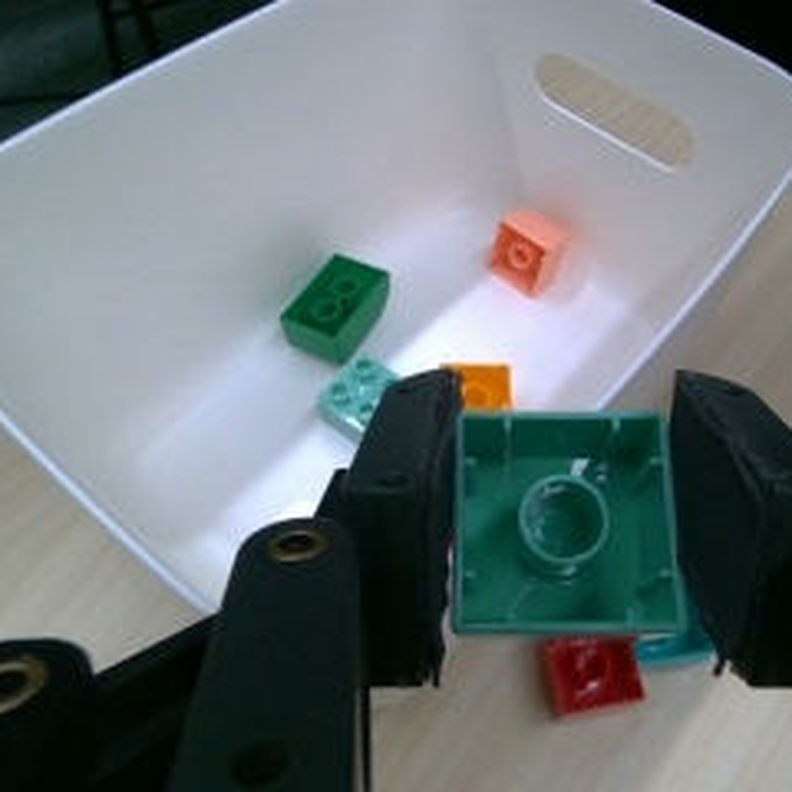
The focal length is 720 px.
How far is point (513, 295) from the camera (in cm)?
37.7
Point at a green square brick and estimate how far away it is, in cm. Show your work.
Pixel: (331, 315)
Edge pixels: (310, 285), (369, 333)
Size in the image = sqrt((369 - 310)^2 + (333 - 285)^2) = 76 px
Physical size ≈ 3.7 cm
Depth = focal length * physical size / size in the image = 720 * 3.7 / 76 = 35.1 cm
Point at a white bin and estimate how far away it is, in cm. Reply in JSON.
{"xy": [351, 127], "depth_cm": 31.5}
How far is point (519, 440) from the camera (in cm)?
9.7
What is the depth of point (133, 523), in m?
0.280
